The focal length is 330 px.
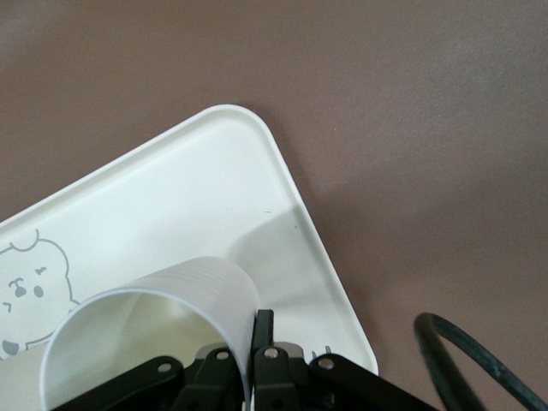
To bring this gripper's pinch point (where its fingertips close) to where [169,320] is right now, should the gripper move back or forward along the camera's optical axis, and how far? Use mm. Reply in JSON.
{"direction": "forward", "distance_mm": 23}

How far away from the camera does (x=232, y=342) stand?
11.5 centimetres

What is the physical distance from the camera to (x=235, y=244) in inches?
9.02

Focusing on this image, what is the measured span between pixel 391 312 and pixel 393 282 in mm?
21

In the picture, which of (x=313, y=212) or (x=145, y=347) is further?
(x=313, y=212)

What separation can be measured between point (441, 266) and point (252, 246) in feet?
0.411

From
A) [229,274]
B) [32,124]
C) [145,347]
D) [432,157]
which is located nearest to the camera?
[145,347]

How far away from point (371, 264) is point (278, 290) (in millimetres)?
65

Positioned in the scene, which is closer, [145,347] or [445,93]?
[145,347]

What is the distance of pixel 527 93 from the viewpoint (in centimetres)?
19.9

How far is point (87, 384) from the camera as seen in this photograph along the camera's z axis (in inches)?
5.11

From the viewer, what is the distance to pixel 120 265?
24.3 centimetres

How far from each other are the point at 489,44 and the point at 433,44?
32mm

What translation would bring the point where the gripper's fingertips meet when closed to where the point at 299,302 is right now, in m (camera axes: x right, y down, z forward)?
(0.027, 0.006, 0.062)

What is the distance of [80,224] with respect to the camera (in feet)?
0.803

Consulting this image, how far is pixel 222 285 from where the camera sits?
0.508 ft

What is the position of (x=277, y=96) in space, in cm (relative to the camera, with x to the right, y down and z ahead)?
(0.1, -7.4, 22.2)

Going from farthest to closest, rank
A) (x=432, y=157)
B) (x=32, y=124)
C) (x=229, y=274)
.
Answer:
(x=32, y=124) → (x=432, y=157) → (x=229, y=274)

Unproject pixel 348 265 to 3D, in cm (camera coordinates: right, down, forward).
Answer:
(4.9, 3.9, 22.4)

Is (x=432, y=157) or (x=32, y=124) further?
(x=32, y=124)

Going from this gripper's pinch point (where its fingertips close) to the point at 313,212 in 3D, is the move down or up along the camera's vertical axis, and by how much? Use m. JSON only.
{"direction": "up", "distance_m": 0.056}

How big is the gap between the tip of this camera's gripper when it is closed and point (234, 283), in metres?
0.024

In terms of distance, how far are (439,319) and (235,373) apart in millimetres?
159

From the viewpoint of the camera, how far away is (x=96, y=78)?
9.43 inches

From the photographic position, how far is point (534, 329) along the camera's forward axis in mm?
209

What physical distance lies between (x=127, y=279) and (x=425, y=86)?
0.800 ft

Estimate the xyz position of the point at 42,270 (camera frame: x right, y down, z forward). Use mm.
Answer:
(-180, 49, 252)
